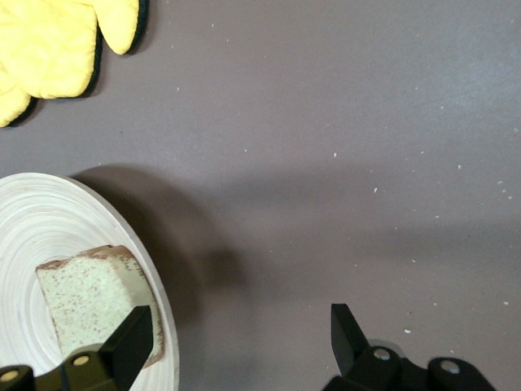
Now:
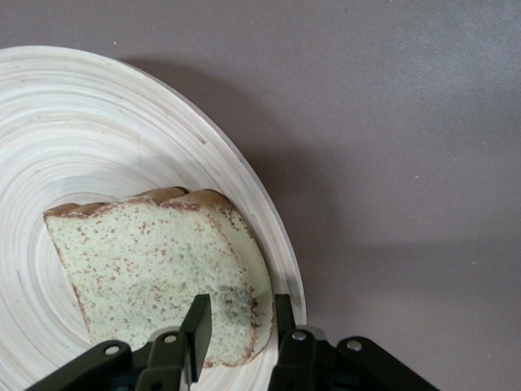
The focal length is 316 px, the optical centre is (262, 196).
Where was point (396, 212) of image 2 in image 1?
[259, 273]
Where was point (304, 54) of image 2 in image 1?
[201, 178]
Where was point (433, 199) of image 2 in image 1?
[278, 266]
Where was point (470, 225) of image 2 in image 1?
[301, 283]
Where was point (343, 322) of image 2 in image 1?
[236, 342]
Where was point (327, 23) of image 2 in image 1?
[211, 161]
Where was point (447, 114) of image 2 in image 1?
[280, 216]
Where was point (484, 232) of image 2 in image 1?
[309, 287]
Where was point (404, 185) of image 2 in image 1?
[261, 257]
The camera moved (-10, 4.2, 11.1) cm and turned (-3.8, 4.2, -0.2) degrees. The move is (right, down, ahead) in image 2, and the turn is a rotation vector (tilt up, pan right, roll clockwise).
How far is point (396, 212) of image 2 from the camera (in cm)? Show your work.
Match in image 1: (259, 273)
Lens distortion: small
With the camera's turn undone = (259, 273) rotated by (3.8, -4.2, 0.2) degrees = (236, 251)
Disparity in x = 236 − 396 = -160 px
Pixels from centre = 236 − 262 = -26 px
Depth = (focal length × move right − pixels from centre × move ahead) ÷ disparity = (316 × (-10) − (-26) × 11.1) ÷ (-160) = (-3160 − (-288.6)) ÷ (-160) = -2871.4 ÷ (-160) = 17.9 cm
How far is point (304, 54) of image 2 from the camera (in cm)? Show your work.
Match in image 1: (201, 178)
Lens distortion: small
With the camera's turn undone = (201, 178) rotated by (3.8, -4.2, 0.2) degrees = (176, 156)
Disparity in x = 176 − 304 = -128 px
Pixels from centre = 176 − 262 = -86 px
Depth = (focal length × move right − pixels from centre × move ahead) ÷ disparity = (316 × (-10) − (-86) × 11.1) ÷ (-128) = (-3160 − (-954.6)) ÷ (-128) = -2205.4 ÷ (-128) = 17.2 cm
